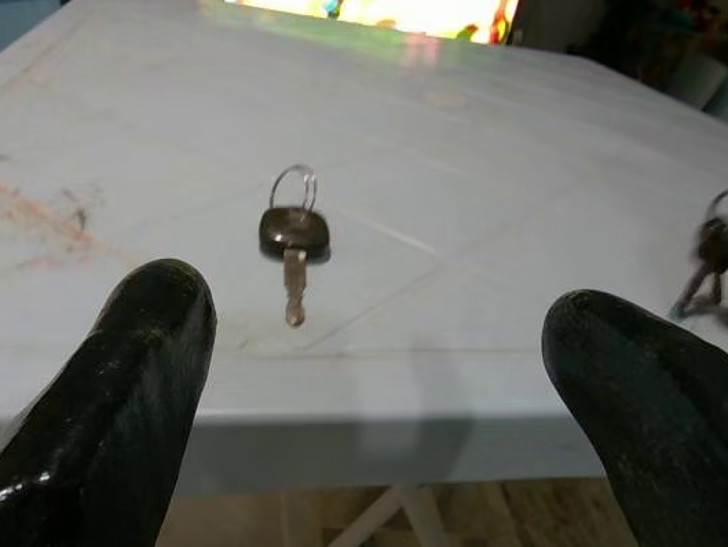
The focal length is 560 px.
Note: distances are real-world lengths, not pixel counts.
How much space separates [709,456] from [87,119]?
40.6 cm

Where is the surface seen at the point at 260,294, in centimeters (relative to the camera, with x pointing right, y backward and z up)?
(-4.7, -25.2, -0.9)

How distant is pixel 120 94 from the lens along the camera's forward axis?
1.409 ft

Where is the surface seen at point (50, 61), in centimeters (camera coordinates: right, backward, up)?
(-26.3, -46.8, 17.8)

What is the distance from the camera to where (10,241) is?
0.825ft

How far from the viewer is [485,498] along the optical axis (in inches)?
41.66

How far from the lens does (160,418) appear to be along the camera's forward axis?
74 mm

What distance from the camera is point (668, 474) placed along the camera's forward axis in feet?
0.238

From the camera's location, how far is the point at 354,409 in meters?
0.209

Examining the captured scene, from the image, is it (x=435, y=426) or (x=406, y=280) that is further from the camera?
(x=406, y=280)

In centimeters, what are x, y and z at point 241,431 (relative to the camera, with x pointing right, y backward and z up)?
(-4.2, -19.1, -5.4)

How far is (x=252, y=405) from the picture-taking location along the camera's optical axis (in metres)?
0.199

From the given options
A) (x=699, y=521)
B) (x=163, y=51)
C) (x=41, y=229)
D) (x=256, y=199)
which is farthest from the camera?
(x=163, y=51)

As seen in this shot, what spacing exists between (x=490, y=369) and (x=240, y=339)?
0.348ft

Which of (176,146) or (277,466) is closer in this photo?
(277,466)

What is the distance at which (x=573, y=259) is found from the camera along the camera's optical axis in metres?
0.333

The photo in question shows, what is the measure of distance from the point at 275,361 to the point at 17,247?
5.23 inches

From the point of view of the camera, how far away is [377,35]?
798 millimetres

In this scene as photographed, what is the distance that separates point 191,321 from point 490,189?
337 millimetres

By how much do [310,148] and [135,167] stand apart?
0.123 metres

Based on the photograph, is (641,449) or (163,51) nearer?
(641,449)

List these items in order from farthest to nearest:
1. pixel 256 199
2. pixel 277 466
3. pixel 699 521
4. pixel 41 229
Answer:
pixel 256 199
pixel 41 229
pixel 277 466
pixel 699 521

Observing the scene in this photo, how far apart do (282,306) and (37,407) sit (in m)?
0.185
